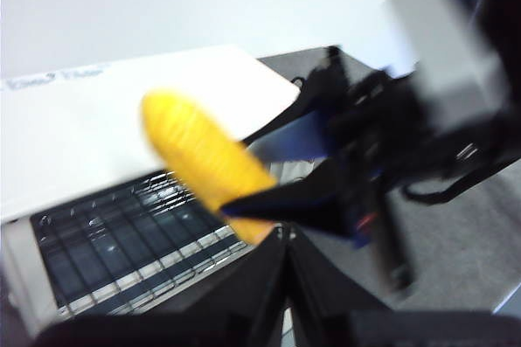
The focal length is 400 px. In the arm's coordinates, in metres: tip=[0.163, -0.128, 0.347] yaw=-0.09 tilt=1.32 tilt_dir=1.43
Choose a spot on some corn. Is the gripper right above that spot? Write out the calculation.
Corn: pixel (206, 160)
Going straight down, the gripper lands: below the picture
Error right in the picture ≈ -0.040 m
Error up in the picture ≈ 0.102 m
Picture right, in the arm's axes = (cos(yaw), sin(yaw)) = (cos(-0.09), sin(-0.09)) = (0.996, -0.090)
Picture up, in the arm's axes = (-sin(yaw), cos(yaw)) = (0.090, 0.996)
Move = error right * picture right + error up * picture up = -0.040 * (0.996, -0.090) + 0.102 * (0.090, 0.996) = (-0.031, 0.105) m
New position = tip + move = (0.163, -0.128) + (-0.031, 0.105) = (0.132, -0.023) m
Length of the move = sqrt((-0.031)^2 + 0.105^2) = 0.109 m
Lined up (within 0.02 m)? 0.109 >= 0.02, so no
